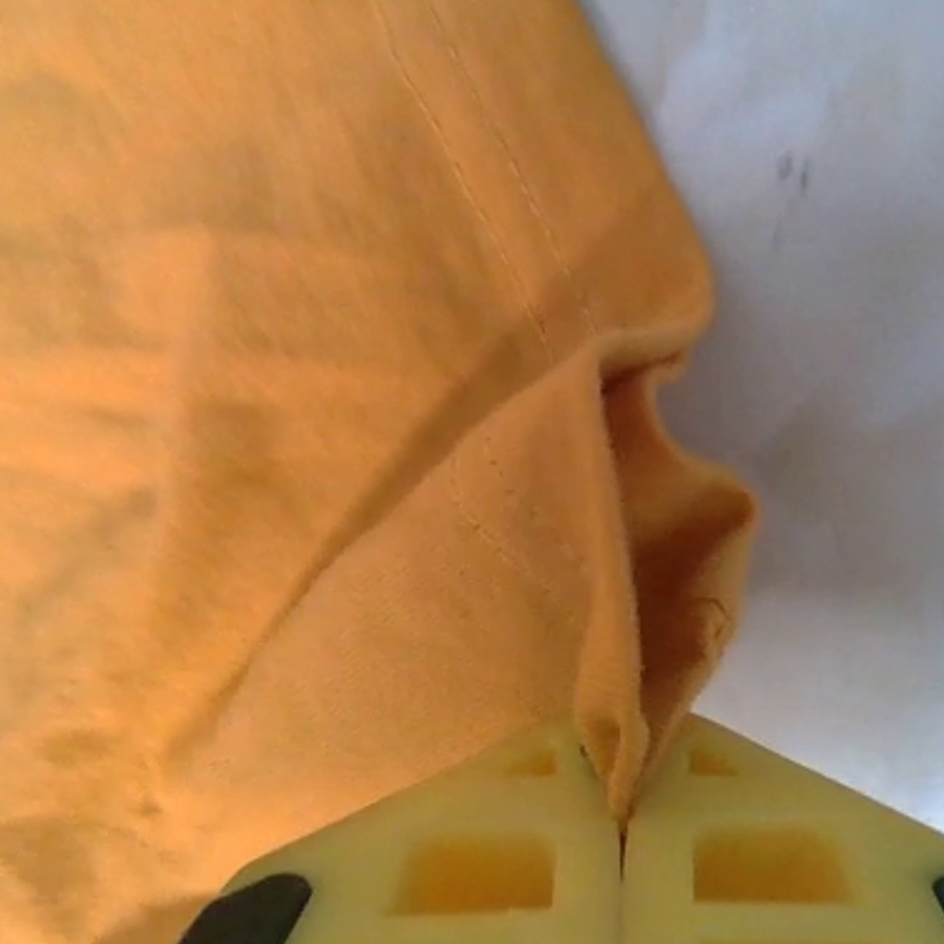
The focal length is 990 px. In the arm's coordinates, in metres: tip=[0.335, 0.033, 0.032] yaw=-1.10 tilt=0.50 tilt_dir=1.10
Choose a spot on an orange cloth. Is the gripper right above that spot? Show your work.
Orange cloth: pixel (259, 269)
Where the gripper would land: (690, 680)
Offset right in the picture ≈ -0.055 m
Offset up in the picture ≈ 0.050 m
Picture right, in the arm's axes = (cos(yaw), sin(yaw)) = (cos(-1.10), sin(-1.10)) = (0.454, -0.891)
Picture up, in the arm's axes = (-sin(yaw), cos(yaw)) = (0.891, 0.454)
Move = offset right * picture right + offset up * picture up = -0.055 * (0.454, -0.891) + 0.050 * (0.891, 0.454) = (0.020, 0.072) m
Target = tip + move = (0.335, 0.033) + (0.020, 0.072) = (0.355, 0.105) m
Length of the move = sqrt(0.020^2 + 0.072^2) = 0.075 m
Lined up (within 0.02 m)? 0.075 >= 0.02, so no
